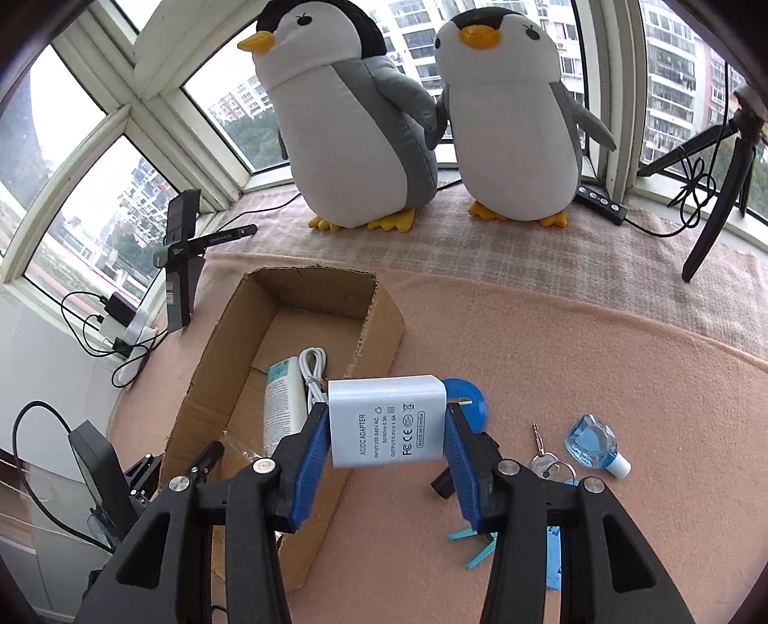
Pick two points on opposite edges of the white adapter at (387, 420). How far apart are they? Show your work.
True size ≈ 3.4 cm
Edges: (385, 377), (390, 464)
Size in the image = sqrt((390 - 385)^2 + (464 - 377)^2) = 87 px
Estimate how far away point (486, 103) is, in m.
0.172
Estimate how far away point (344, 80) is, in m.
0.191
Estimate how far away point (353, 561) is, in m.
0.179
